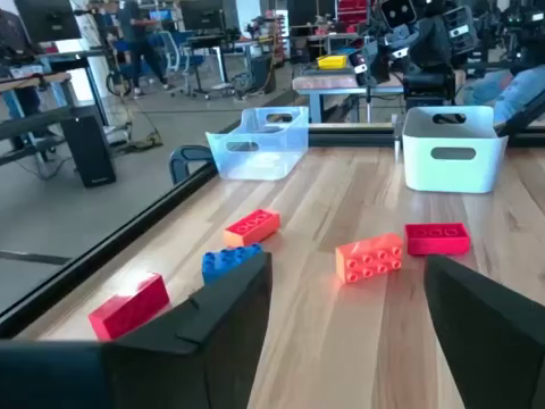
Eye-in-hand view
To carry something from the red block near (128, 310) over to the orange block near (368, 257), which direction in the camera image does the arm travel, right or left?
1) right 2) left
1) right
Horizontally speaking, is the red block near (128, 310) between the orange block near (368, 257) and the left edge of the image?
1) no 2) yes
2) yes
